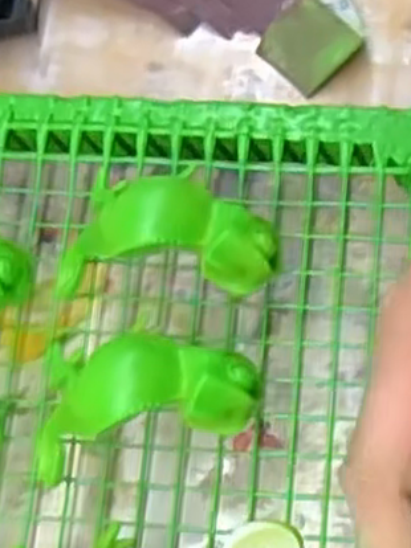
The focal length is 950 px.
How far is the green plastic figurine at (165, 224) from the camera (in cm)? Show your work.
Edges: (66, 251), (278, 249)
True size ≈ 9.1 cm
Size in pixels = √((278 − 66)² + (251 − 249)²) = 212 px
Depth = focal length × true size / size in pixels = 950 × 9.1 / 212 = 40.8 cm
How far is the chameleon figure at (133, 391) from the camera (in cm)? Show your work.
Edges: (38, 440), (259, 377)
True size ≈ 9.4 cm
Size in pixels = √((259 − 38)² + (440 − 377)²) = 230 px
Depth = focal length × true size / size in pixels = 950 × 9.4 / 230 = 38.8 cm
